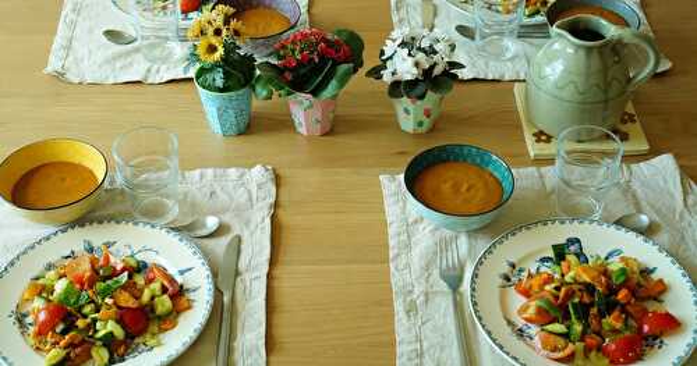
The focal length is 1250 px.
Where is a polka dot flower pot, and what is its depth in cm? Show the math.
Pixel: (226, 110)
Endpoints: (198, 93), (248, 121)
Apparent size = √((248 - 198)² + (121 - 93)²) = 57 px
Real size ≈ 8.4 cm
Depth = focal length × real size / apparent size = 1250 × 8.4 / 57 = 184.2 cm
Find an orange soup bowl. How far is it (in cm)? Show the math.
Pixel: (459, 185)
Endpoints: (404, 183), (512, 188)
Apparent size = √((512 - 404)² + (188 - 183)²) = 108 px
Real size ≈ 14.9 cm
Depth = focal length × real size / apparent size = 1250 × 14.9 / 108 = 172.5 cm
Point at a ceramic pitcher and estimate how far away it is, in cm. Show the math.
Pixel: (584, 74)
Endpoints: (530, 118), (639, 32)
Apparent size = √((639 - 530)² + (118 - 32)²) = 139 px
Real size ≈ 19.8 cm
Depth = focal length × real size / apparent size = 1250 × 19.8 / 139 = 178.1 cm
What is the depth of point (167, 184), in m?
1.768
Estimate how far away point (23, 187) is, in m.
1.746
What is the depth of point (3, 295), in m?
1.622
